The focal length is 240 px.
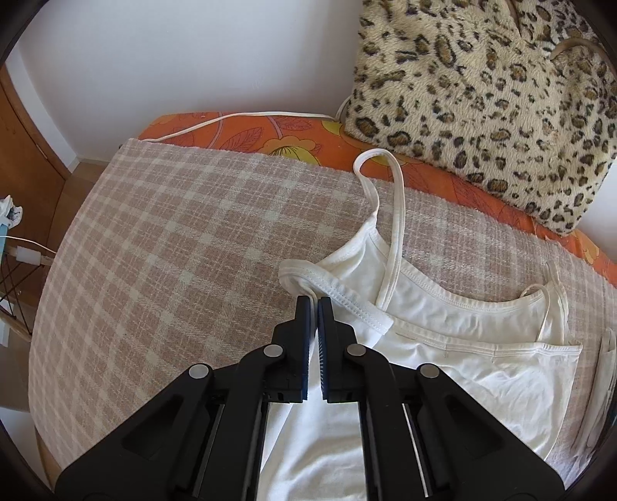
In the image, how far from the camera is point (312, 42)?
21.8cm

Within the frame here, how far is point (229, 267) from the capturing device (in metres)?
0.18

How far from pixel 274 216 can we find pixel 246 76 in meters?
0.26

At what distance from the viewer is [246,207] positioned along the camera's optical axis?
208 mm

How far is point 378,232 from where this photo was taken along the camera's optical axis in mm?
192

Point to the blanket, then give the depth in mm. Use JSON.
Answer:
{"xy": [166, 247], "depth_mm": 193}

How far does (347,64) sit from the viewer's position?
22.9cm

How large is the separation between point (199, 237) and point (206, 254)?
0.066ft

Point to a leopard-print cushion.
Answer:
(494, 100)

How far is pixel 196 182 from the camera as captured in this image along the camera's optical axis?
0.748 feet

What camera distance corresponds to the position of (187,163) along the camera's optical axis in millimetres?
244

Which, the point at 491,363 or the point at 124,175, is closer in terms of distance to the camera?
the point at 491,363

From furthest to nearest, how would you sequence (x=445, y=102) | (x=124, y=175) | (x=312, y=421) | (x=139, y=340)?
(x=124, y=175)
(x=445, y=102)
(x=139, y=340)
(x=312, y=421)

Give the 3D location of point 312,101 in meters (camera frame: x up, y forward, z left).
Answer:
(0.197, 0.289, -0.003)

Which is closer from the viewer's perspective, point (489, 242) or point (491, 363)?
point (491, 363)

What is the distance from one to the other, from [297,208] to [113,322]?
210mm

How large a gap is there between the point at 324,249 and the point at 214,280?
9.2cm

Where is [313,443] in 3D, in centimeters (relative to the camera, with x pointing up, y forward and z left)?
(-13.4, 11.7, -0.2)

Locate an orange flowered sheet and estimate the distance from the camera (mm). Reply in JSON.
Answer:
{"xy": [247, 133], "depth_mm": 264}

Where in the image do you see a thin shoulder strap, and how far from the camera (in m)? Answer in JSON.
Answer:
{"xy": [397, 216], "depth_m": 0.195}

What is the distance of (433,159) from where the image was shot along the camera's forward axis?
0.22m

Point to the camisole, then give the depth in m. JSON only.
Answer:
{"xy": [455, 332], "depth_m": 0.152}
